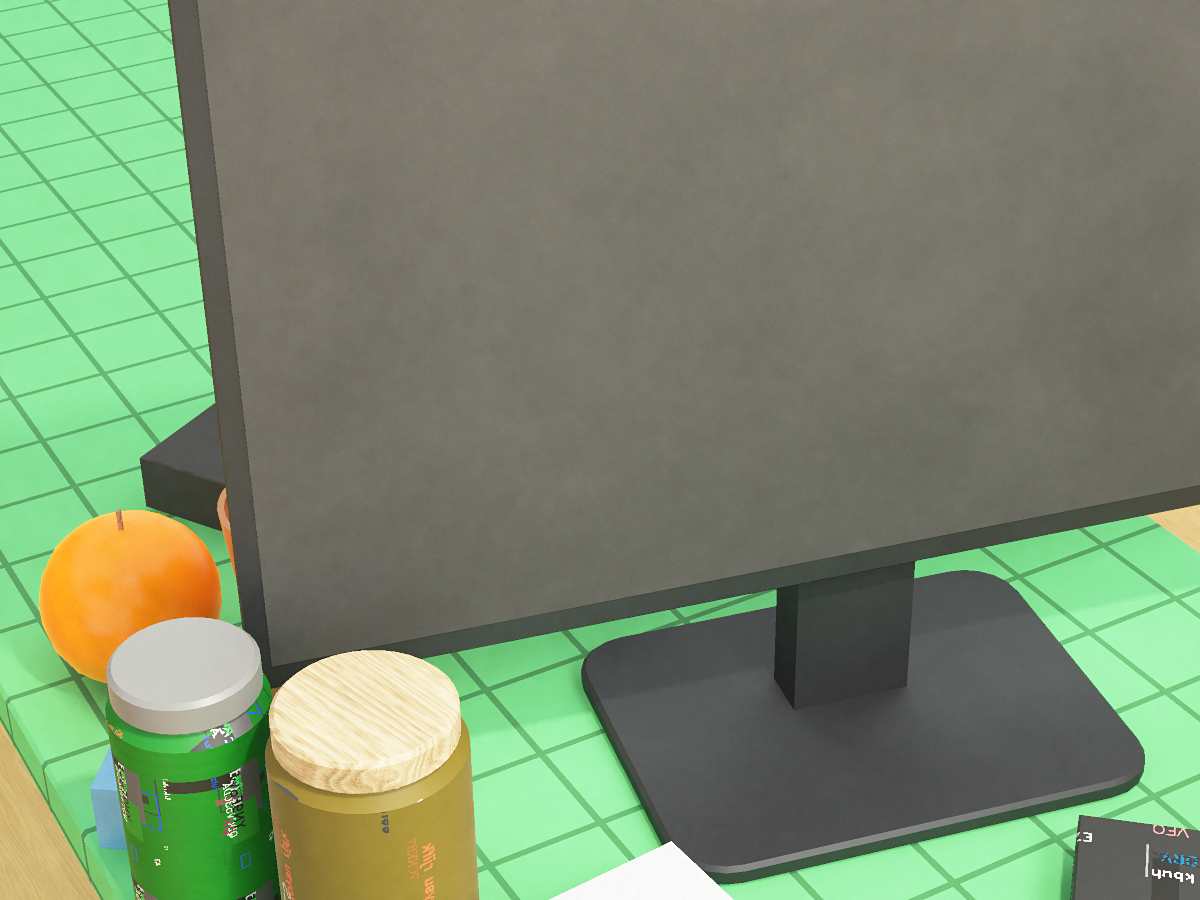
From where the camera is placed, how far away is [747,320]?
91.7 cm

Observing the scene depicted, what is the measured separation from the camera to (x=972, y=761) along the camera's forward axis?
1011mm

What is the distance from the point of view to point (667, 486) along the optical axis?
946 millimetres

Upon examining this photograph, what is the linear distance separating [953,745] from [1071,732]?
5.4cm

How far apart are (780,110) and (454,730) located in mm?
262

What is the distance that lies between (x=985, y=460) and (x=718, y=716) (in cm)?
16.8

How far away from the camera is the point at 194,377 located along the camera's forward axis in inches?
52.24

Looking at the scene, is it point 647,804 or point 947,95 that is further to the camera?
point 647,804

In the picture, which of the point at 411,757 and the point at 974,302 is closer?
the point at 411,757

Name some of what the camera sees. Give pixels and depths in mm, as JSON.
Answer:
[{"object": "jar", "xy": [193, 761], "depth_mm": 870}]

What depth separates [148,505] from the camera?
1.210m

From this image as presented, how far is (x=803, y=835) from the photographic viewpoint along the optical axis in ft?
3.189

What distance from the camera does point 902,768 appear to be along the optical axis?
100.8cm

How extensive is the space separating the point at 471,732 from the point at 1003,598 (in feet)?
0.873

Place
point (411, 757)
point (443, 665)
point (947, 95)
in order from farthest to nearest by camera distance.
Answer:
point (443, 665) > point (947, 95) > point (411, 757)

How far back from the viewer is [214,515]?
118.7cm

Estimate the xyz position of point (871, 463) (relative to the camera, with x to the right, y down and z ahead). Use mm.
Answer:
(114, 6, 973)

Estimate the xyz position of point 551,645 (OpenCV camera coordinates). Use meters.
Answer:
(-0.023, 0.093, 1.104)
